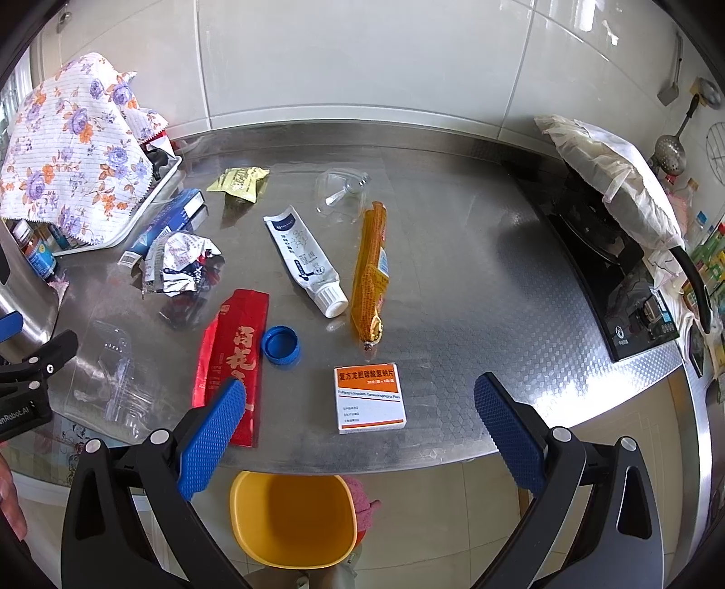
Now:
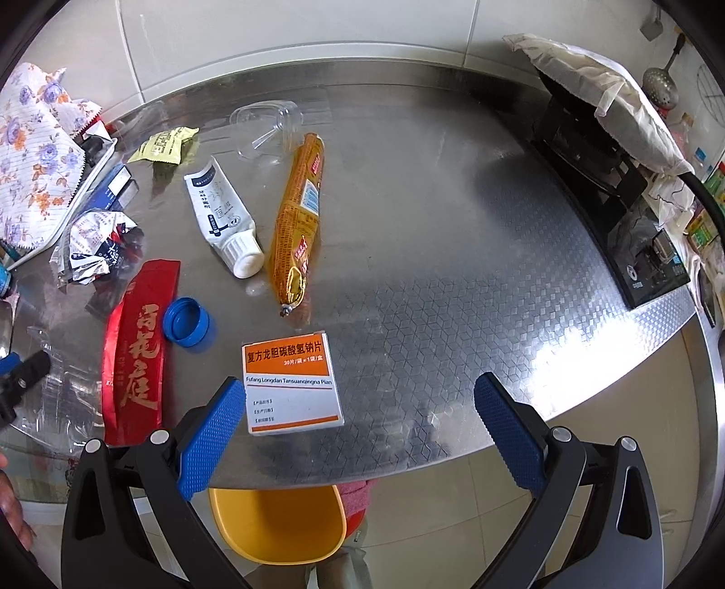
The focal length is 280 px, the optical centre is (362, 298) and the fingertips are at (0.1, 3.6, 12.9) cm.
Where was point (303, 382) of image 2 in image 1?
[380, 396]
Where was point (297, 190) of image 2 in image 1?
[375, 256]
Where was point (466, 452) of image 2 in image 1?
[480, 454]
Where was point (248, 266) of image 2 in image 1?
[336, 309]
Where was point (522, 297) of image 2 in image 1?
[527, 349]
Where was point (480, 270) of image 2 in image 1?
[498, 327]
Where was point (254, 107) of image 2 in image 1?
[335, 172]
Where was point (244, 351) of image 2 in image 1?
[336, 372]
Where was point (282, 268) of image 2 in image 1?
[368, 316]
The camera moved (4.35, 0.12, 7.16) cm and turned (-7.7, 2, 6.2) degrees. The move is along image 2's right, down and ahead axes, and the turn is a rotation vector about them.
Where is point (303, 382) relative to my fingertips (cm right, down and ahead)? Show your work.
In image 1: (380, 396)
Lens distortion: small
Without the rotation = (380, 396) rotated by (7.7, -2, -6.2) degrees = (378, 353)
Disparity in x = 378 − 303 = 75 px
Pixels from centre = 378 − 362 = 16 px
Depth = (focal length × move right − pixels from centre × move ahead) ÷ disparity = (280 × 4.35 − 16 × 7.16) ÷ 75 = (1218 − 114.56) ÷ 75 = 1103.44 ÷ 75 = 14.7 cm
Right of the camera ≈ -3.2 cm
Down from the camera ≈ 4.6 cm
Offset = (right, down, depth) − fingertips = (-3.2, 4.6, 14.7) − (0.1, 3.6, 12.9) = (-3.3, 1.0, 1.8) cm
Between the fingers? maybe
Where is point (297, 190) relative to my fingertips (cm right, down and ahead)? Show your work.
In image 1: (375, 256)
Lens distortion: too large to triangulate
Depth ≈ 18.7 cm
Right of the camera ≈ -4.7 cm
Down from the camera ≈ -7.8 cm
Offset = (right, down, depth) − fingertips = (-4.7, -7.8, 18.7) − (0.1, 3.6, 12.9) = (-4.8, -11.4, 5.8) cm
Between the fingers? no
